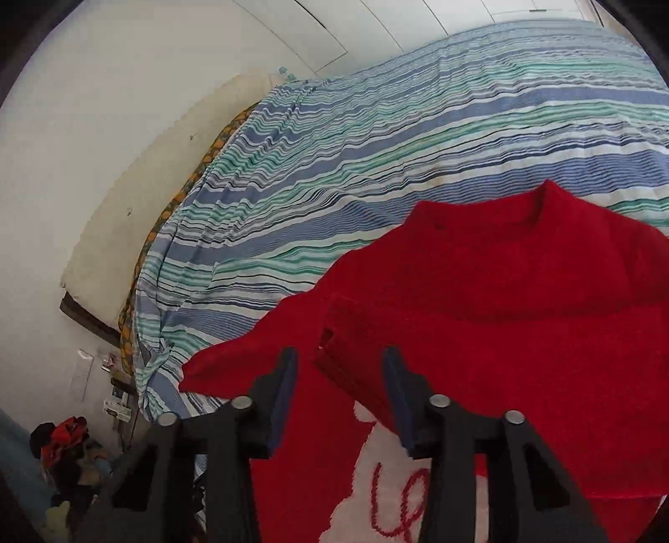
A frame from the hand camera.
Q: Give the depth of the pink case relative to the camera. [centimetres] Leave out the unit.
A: not in the image
